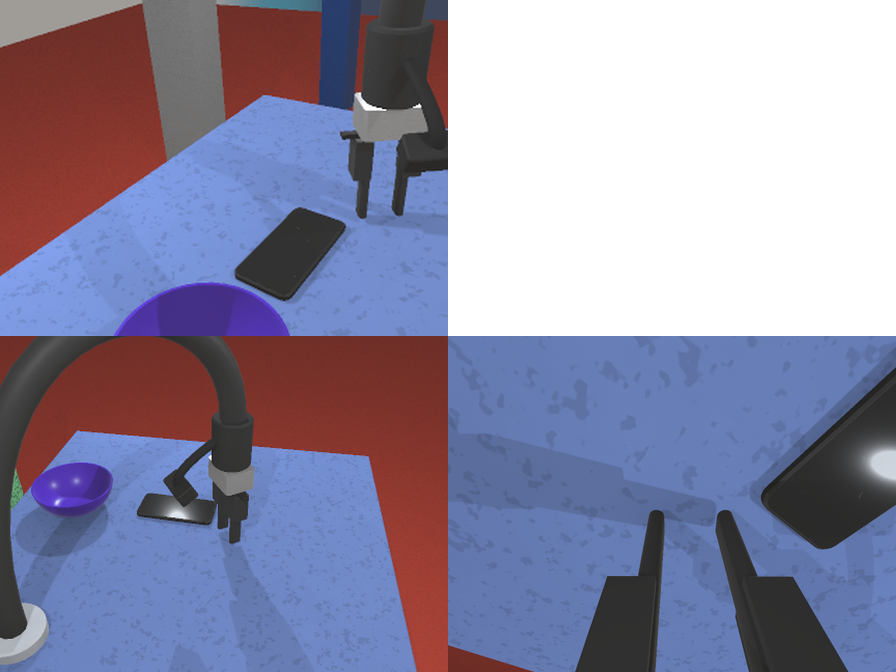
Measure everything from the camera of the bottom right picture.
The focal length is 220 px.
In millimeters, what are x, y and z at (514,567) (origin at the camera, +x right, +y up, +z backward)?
(-127, -52, -182)

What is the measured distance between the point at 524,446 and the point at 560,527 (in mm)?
58

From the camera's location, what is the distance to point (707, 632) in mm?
221

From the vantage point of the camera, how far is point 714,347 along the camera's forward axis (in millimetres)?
107

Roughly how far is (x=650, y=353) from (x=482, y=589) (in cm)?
23.0

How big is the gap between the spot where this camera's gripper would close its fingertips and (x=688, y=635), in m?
0.140

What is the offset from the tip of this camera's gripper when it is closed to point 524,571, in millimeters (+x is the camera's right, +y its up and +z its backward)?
(-132, -42, -35)

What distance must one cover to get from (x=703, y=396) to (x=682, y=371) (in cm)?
1.6

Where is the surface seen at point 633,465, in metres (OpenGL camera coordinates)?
(-0.023, 0.023, -0.137)

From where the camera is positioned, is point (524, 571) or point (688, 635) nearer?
point (524, 571)

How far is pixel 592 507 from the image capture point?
0.152 m

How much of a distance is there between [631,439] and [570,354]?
0.048 metres

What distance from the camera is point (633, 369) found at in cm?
11.2

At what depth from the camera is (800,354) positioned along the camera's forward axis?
108 millimetres

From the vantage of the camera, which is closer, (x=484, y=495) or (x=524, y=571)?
(x=484, y=495)

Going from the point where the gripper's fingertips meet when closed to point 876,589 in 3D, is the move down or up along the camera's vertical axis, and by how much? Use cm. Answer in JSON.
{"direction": "down", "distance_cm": 5.9}

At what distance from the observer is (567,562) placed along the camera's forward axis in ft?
0.583

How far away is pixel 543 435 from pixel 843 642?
31.8 centimetres

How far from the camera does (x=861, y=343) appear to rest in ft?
0.345

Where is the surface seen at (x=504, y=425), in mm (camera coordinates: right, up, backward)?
(-95, 44, -126)

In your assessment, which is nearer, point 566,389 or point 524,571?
point 566,389

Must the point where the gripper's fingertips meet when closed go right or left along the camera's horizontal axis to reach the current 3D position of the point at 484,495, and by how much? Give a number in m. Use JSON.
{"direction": "left", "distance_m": 0.137}

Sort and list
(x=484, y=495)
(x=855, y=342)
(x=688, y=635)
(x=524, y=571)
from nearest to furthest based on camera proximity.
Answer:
(x=855, y=342)
(x=484, y=495)
(x=524, y=571)
(x=688, y=635)

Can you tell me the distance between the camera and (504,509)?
6.08 inches

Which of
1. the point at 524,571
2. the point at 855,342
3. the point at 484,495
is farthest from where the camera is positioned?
the point at 524,571

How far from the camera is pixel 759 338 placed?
105 millimetres

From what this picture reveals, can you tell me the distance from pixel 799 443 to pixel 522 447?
161mm
